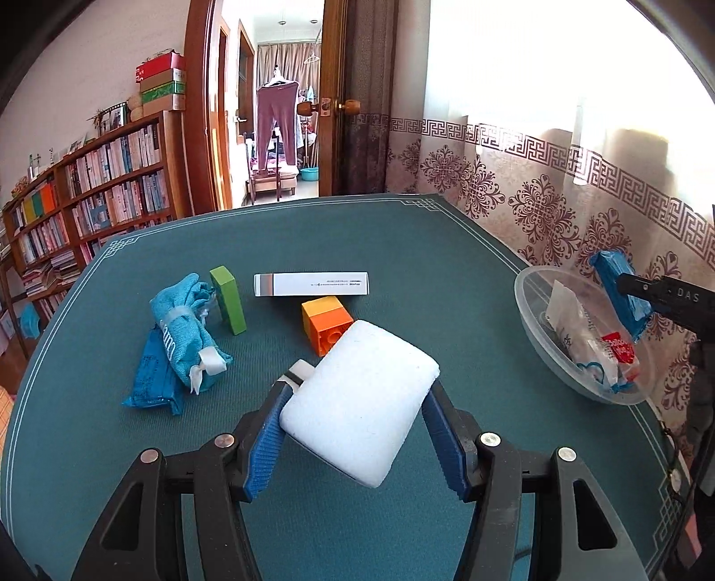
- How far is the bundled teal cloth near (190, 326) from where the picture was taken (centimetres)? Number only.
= 18.0
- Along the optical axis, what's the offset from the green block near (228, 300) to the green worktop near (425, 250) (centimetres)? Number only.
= 16.7
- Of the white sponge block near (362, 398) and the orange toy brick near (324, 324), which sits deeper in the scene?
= orange toy brick
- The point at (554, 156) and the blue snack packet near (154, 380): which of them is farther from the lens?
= point at (554, 156)
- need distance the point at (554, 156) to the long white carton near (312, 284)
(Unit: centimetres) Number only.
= 50.3
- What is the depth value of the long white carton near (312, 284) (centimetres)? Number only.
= 23.6
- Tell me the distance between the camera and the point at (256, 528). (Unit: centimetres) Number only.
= 12.2
